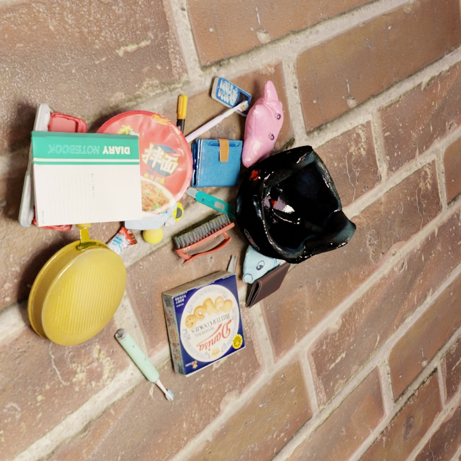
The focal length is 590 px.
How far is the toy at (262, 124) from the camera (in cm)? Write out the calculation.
Opposite edges: (275, 87), (243, 165)
True span across the view: about 18.9 cm
Span in pixels = sqrt((275 - 243)^2 + (165 - 87)^2) = 84 px
Depth = focal length * true span / span in pixels = 590 * 18.9 / 84 = 132.8 cm
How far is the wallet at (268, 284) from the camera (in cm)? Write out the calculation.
Opposite edges: (246, 298), (289, 269)
True span across the view: about 12.5 cm
Span in pixels = sqrt((289 - 246)^2 + (298 - 269)^2) = 52 px
Depth = focal length * true span / span in pixels = 590 * 12.5 / 52 = 141.8 cm
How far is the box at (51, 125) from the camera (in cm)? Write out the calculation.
Opposite edges: (63, 113), (44, 228)
True span across the view: about 19.6 cm
Span in pixels = sqrt((63 - 44)^2 + (228 - 113)^2) = 117 px
Depth = focal length * true span / span in pixels = 590 * 19.6 / 117 = 98.8 cm
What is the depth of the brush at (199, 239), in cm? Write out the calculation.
Opposite edges: (175, 252), (234, 223)
True span across the view: about 14.0 cm
Span in pixels = sqrt((234 - 175)^2 + (252 - 223)^2) = 66 px
Depth = focal length * true span / span in pixels = 590 * 14.0 / 66 = 125.2 cm
